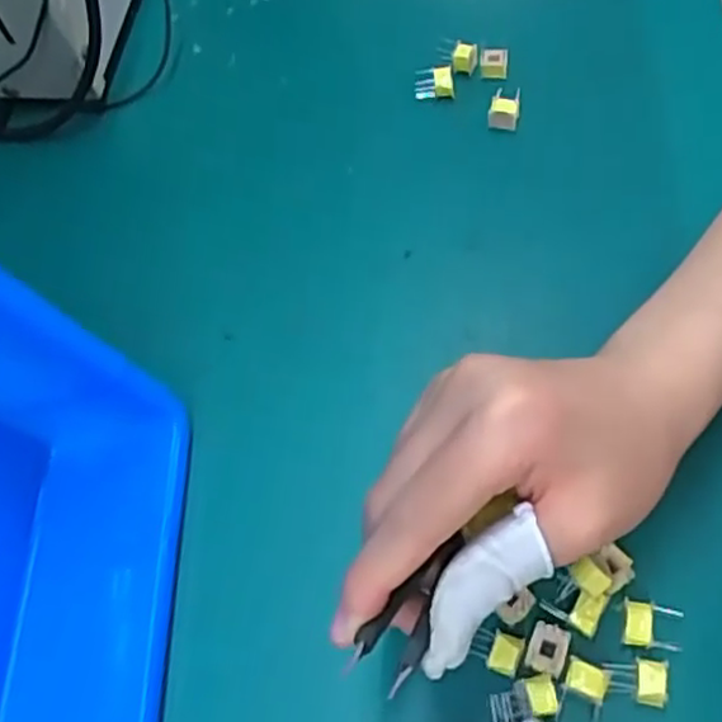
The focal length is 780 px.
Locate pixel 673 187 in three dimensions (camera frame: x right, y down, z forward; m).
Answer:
(0.537, -0.299, 1.254)

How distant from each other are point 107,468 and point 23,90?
252 millimetres

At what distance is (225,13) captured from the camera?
1.697ft

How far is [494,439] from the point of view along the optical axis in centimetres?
22.6

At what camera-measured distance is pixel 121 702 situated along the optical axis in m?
0.335

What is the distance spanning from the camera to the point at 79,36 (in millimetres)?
436

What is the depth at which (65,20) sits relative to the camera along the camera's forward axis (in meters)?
0.428

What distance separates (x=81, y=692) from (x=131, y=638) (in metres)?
0.024

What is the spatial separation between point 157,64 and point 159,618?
326mm

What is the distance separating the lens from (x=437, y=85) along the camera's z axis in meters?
0.444

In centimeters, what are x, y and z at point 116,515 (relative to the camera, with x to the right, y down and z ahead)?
(-10.1, 6.3, 35.4)

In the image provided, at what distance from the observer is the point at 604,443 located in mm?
242

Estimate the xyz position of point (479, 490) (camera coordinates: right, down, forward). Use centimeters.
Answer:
(3.6, 3.7, 22.9)

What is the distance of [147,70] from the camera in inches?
19.12

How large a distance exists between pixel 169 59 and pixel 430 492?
38.5cm

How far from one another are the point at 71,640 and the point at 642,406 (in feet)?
0.807

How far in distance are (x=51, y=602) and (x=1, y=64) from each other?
11.69 inches

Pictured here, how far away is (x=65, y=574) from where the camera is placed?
0.352 m
